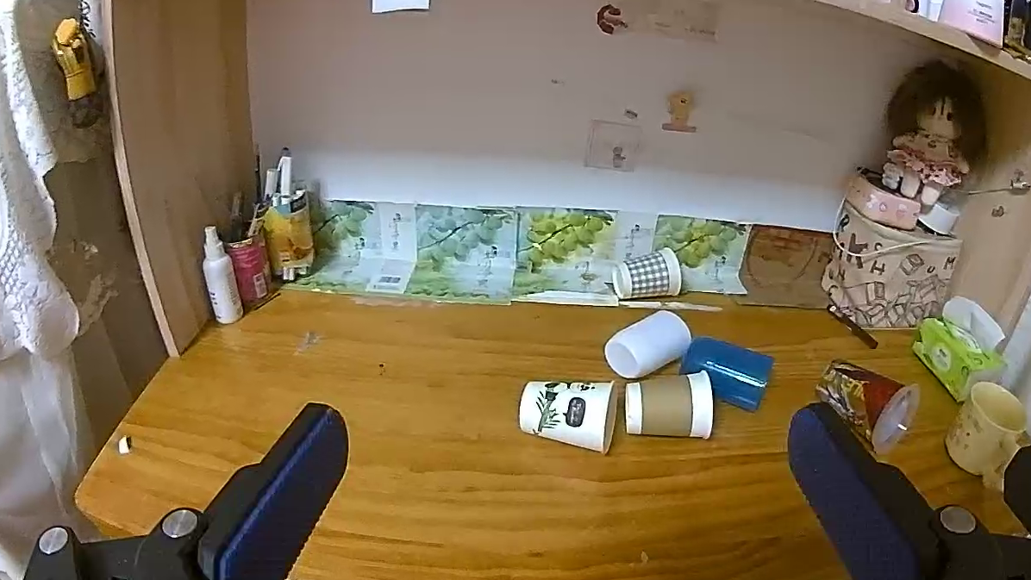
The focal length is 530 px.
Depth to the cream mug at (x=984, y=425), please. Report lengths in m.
roughly 0.42 meters
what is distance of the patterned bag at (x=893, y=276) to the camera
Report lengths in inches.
roughly 27 inches
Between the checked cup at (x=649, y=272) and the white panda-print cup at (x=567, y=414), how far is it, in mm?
roughly 313 millimeters
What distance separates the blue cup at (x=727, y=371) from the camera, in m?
roughly 0.55 meters
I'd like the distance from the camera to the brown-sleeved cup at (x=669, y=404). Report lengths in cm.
roughly 49 centimeters
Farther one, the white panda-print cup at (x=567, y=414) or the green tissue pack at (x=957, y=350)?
the green tissue pack
